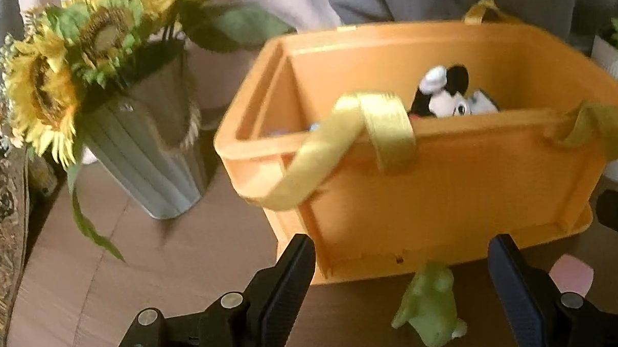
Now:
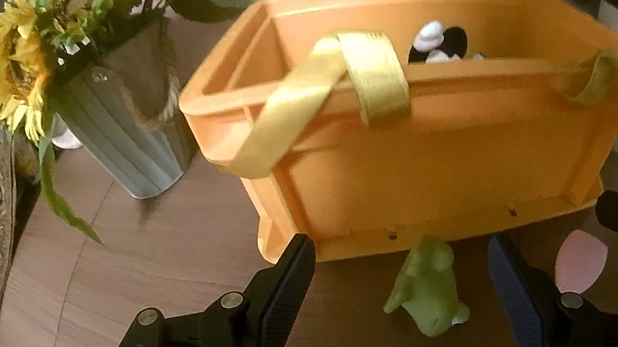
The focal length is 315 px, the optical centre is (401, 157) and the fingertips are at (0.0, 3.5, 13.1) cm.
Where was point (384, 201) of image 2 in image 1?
[392, 230]
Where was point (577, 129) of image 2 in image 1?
[566, 167]
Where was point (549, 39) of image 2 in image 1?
[545, 76]
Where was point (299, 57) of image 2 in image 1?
[314, 96]
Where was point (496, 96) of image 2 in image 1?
[493, 144]
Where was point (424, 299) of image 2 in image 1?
[428, 315]
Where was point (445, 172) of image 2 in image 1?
[447, 205]
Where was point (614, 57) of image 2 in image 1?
[597, 107]
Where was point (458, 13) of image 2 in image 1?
[461, 52]
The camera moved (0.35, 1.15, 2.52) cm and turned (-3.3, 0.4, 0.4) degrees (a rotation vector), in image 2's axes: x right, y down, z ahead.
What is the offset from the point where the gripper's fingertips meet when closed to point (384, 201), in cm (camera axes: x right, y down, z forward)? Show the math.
Match in image 1: (392, 230)
Lens distortion: too large to triangulate
Depth by eye ≈ 19.4 cm
Right of the camera = (x − centre x) × depth ÷ focal length = (384 − 401) × 19.4 ÷ 315 = -1.0 cm
Down from the camera = (y − centre y) × depth ÷ focal length = (201 − 157) × 19.4 ÷ 315 = 2.7 cm
From the fingertips = (right, down, depth) − fingertips = (-1.0, 2.7, 19.4) − (0.0, 3.5, 13.1) = (-1.0, -0.8, 6.3) cm
Would the fingertips close on that exact spot? no
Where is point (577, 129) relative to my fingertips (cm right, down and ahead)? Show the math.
Match in image 1: (566, 167)
Lens distortion: too large to triangulate
Depth by eye ≈ 18.0 cm
Right of the camera ≈ 11.5 cm
Down from the camera ≈ -1.8 cm
From the fingertips = (right, down, depth) − fingertips = (11.5, -1.8, 18.0) − (0.0, 3.5, 13.1) = (11.5, -5.3, 4.9) cm
Would the fingertips close on that exact spot? no
